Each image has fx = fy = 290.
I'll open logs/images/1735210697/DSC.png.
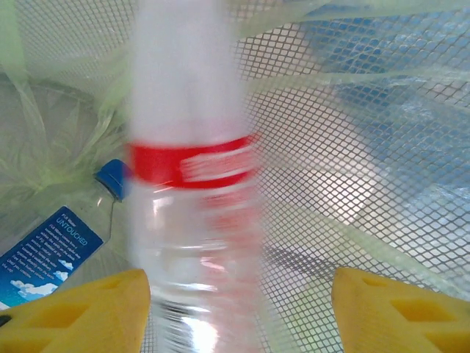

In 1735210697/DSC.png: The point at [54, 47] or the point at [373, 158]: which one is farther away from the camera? The point at [54, 47]
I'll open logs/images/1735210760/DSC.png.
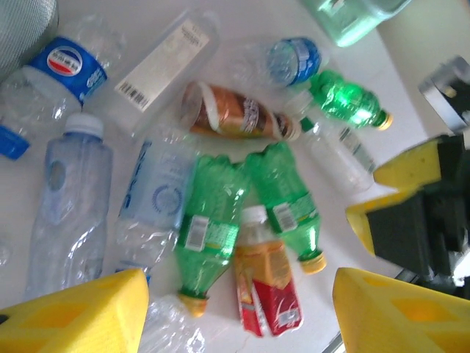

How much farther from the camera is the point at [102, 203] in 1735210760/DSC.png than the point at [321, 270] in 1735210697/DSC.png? 3.9 inches
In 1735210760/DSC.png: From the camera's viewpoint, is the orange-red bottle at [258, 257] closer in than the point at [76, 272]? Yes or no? No
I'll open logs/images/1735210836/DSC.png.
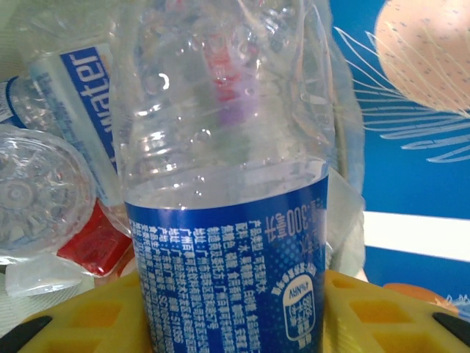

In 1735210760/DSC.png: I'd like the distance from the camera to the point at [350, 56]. 21.2 inches
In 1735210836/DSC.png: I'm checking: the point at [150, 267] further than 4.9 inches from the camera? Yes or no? No
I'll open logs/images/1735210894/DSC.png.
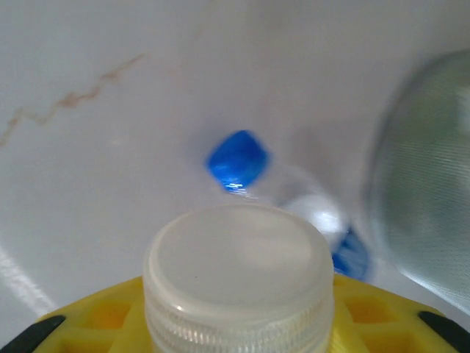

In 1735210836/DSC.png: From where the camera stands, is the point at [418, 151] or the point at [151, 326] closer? The point at [151, 326]
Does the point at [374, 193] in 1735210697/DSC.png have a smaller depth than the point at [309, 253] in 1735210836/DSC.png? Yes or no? No
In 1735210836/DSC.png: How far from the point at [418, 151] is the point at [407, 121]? 2.2 inches
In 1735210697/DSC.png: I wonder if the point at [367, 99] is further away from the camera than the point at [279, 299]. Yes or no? No
